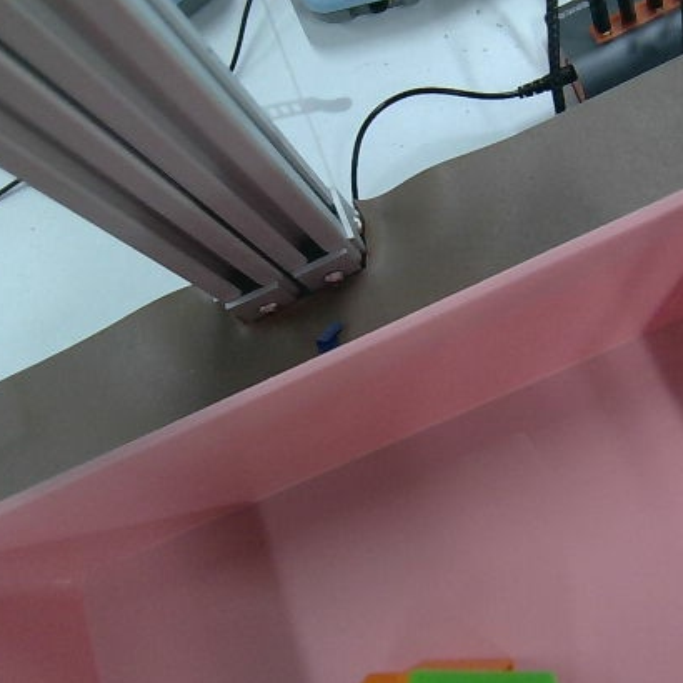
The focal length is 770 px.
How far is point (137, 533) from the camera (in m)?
0.329
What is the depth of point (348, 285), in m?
0.347
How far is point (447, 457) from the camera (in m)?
0.324
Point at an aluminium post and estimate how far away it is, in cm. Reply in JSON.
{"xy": [149, 149], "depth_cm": 22.8}
